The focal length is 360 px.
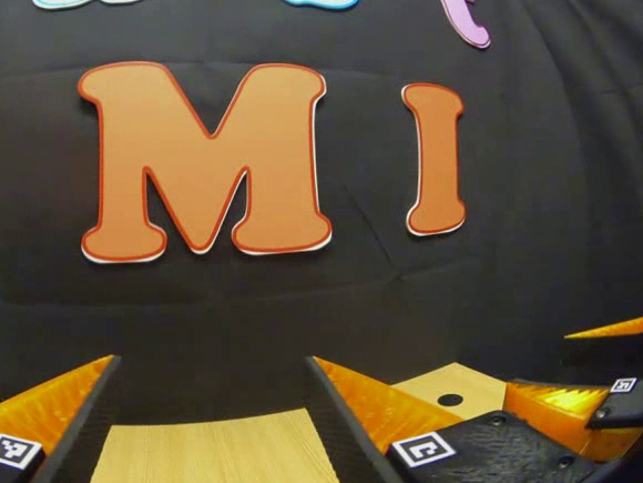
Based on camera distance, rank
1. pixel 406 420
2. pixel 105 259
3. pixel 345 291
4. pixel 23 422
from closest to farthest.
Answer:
pixel 23 422, pixel 406 420, pixel 105 259, pixel 345 291

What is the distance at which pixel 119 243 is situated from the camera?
0.443 m

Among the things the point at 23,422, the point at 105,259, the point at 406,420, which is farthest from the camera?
the point at 105,259

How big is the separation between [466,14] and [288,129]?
2.212 ft

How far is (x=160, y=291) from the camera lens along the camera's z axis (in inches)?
19.54

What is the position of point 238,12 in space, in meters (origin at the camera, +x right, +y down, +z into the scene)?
(-0.110, -0.440, 0.477)

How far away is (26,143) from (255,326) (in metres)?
0.501

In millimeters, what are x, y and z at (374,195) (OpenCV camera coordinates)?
(96, -88, 623)

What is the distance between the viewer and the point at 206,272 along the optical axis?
52.3 centimetres

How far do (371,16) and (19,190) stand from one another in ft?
2.448

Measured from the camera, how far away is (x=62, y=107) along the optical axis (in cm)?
38.3

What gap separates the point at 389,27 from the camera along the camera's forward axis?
60.9 cm

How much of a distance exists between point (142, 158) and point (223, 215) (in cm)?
15.3

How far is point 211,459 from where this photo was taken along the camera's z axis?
1.662 feet

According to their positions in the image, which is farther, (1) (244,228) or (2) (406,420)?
(1) (244,228)

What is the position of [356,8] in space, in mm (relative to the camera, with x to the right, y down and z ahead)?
(113, -514, 573)

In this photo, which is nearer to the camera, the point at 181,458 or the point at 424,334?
the point at 181,458

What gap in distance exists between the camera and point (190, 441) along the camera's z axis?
0.552m

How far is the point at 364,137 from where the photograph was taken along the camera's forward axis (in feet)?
1.967

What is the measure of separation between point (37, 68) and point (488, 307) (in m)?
1.105

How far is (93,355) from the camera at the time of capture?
1.523 feet

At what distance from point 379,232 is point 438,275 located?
0.200 metres

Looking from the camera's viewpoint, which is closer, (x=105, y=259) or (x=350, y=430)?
(x=350, y=430)
